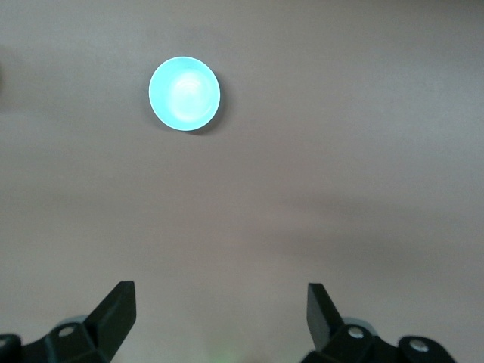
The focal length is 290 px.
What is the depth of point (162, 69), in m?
0.490
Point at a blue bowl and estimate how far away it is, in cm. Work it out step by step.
Pixel: (184, 92)
Endpoints: (158, 67), (210, 120)
Size in pixels = sqrt((210 - 158)^2 + (120 - 67)^2) = 74 px
True size: about 12.2 cm
Depth = focal length * true size / size in pixels = 290 * 12.2 / 74 = 47.8 cm
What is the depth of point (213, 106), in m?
0.514
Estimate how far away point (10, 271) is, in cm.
60.7
